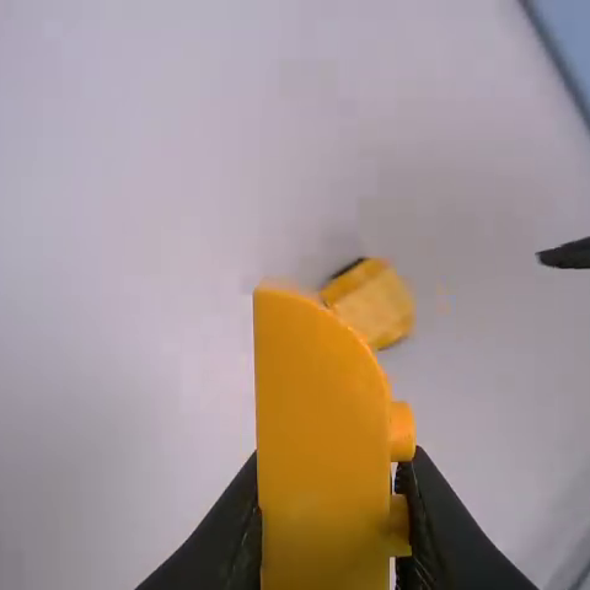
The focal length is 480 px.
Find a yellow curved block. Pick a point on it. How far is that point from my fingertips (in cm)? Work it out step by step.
Where the fingertips would meet: at (331, 473), depth ≈ 9.5 cm
Yellow curved block: at (333, 430), depth ≈ 7.7 cm
Forward = object depth - fingertip depth = 7.7 - 9.5 = -1.8 cm
Right of the fingertips ≈ 0.0 cm
Down from the fingertips ≈ -1.4 cm
Total distance = √(forward² + right² + down²) = √((-1.8)² + 0.0² + (-1.4)²) = 2.3 cm
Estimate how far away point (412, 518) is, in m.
0.07
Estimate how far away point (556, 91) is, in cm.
50.4
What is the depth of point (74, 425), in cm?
25.1
